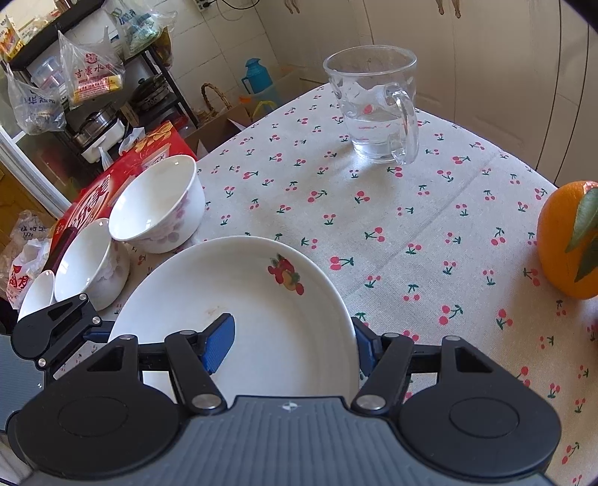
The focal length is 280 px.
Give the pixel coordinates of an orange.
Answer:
(565, 239)

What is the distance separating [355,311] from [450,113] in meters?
1.04

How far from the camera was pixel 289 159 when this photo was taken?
288mm

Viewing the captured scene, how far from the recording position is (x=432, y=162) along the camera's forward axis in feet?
0.74

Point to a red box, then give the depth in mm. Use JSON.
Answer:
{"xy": [112, 187], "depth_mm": 488}

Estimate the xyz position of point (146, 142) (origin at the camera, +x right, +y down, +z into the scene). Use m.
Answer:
(-0.325, -0.260, 0.537)

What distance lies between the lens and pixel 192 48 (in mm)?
1183

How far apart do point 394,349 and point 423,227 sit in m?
0.14

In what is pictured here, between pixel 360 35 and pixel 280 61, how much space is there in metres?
0.77

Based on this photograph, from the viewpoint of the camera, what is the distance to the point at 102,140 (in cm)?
94.2

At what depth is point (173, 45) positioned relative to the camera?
111.1 cm

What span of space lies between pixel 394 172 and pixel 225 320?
199 millimetres

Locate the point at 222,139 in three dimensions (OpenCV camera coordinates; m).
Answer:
(-0.248, -0.439, 0.956)

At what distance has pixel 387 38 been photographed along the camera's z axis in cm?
78.2

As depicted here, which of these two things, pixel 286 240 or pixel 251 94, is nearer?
pixel 286 240

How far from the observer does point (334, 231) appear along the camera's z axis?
0.22m

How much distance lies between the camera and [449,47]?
23.91 inches

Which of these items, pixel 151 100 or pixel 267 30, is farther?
pixel 267 30

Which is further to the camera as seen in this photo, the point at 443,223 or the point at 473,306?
the point at 443,223
